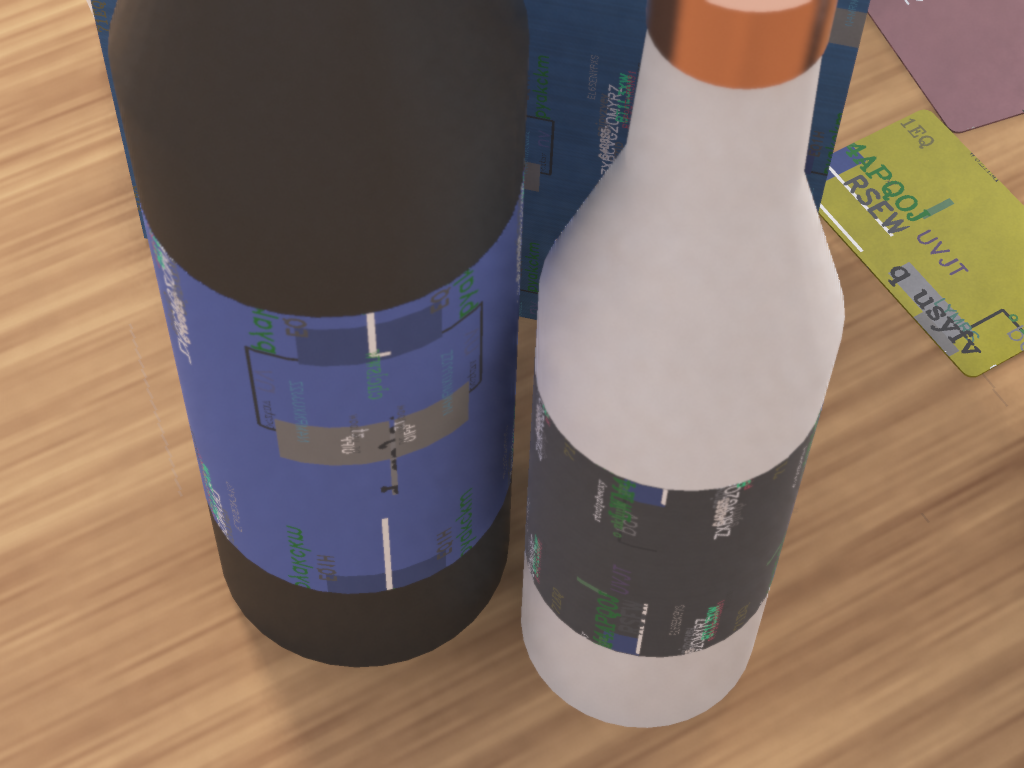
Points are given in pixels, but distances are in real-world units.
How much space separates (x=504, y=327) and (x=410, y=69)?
0.089 meters

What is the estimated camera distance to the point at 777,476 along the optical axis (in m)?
0.382

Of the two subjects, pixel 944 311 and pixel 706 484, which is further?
pixel 944 311

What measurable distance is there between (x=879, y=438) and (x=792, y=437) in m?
0.153

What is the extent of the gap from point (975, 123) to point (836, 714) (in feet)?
0.672

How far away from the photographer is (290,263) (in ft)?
1.111

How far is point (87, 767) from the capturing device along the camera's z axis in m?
0.460

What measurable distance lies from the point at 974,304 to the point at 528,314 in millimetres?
128

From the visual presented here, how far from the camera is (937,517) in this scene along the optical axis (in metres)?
0.504

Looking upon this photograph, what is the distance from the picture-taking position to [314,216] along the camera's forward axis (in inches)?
12.88

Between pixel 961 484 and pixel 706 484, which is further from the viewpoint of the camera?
pixel 961 484

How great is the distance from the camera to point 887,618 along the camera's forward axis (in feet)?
1.599

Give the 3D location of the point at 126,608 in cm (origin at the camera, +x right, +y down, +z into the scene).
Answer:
(-9.8, 5.7, 48.4)

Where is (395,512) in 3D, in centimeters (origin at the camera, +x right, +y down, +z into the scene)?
(-2.6, 2.8, 41.5)

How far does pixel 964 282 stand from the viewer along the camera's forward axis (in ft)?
1.795

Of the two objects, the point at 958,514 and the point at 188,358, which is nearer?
the point at 188,358

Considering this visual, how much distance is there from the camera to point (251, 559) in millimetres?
447

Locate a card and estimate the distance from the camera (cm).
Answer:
(935, 236), 55.6 cm
